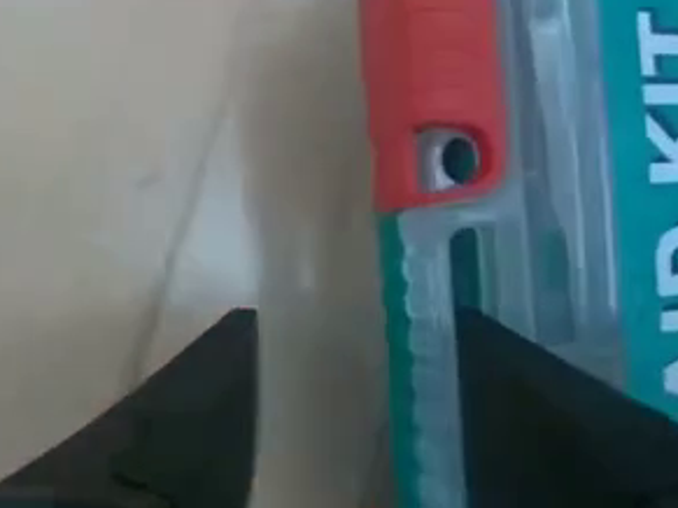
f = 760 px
What distance separates the red latch located at (429, 64) from the camera?

92 mm.

Report the depth value at the surface at (588, 436).

71 mm.

Estimate how far from the lens the surface at (362, 427) is.

132 mm.

Which object lies further away from the lens, the surface at (61, 474) or the surface at (569, 136)?

The surface at (569, 136).

How far does the camera sit from the surface at (54, 369)?

111 mm.

The surface at (54, 369) from the red latch located at (429, 64), distance?

70 mm.

Depth to the surface at (213, 280), please.

121 mm.

From where this photo was taken, how far away is the surface at (64, 47)?

111 mm.

